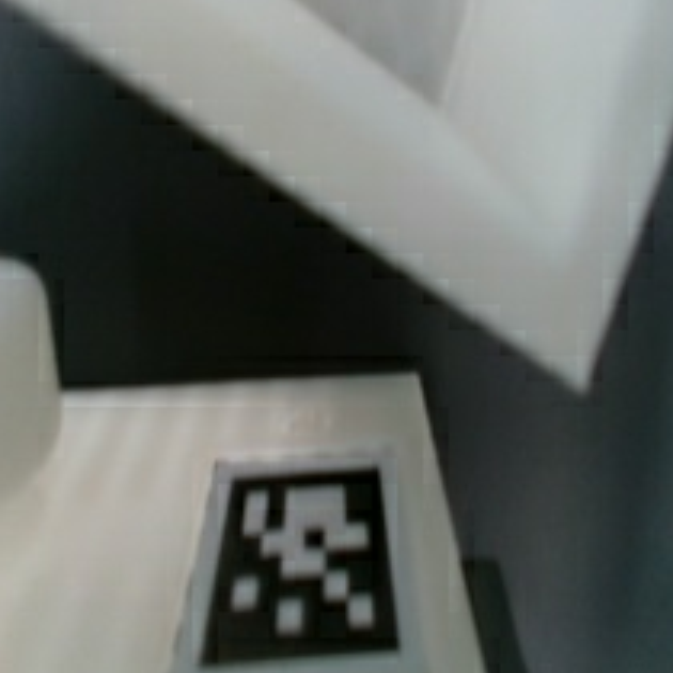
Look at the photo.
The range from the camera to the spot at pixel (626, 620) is 0.097 metres.
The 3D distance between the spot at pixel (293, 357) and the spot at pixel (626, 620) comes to 0.071 metres.
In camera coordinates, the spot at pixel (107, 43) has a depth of 0.032 metres.
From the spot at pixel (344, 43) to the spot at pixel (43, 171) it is 0.046 metres.
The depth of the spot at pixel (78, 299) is 0.081 metres.
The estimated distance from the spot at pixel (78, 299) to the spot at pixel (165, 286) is 0.013 metres.
